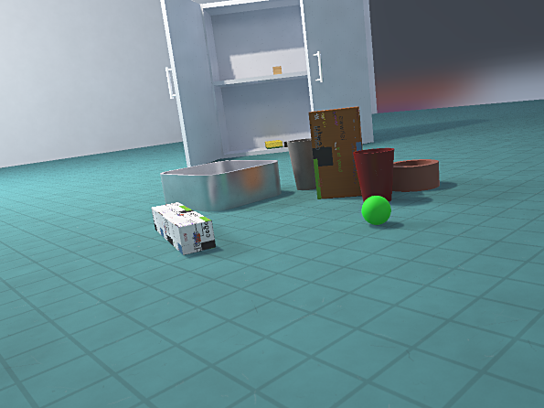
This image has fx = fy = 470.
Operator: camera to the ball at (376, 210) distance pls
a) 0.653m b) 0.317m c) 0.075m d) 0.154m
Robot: a) 0.653m
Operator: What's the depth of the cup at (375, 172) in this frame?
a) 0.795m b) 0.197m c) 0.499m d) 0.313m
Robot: a) 0.795m
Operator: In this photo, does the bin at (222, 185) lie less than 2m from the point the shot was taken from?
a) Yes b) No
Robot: a) Yes
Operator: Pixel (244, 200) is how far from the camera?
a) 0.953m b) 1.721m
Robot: a) 0.953m
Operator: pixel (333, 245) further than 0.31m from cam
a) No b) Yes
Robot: b) Yes
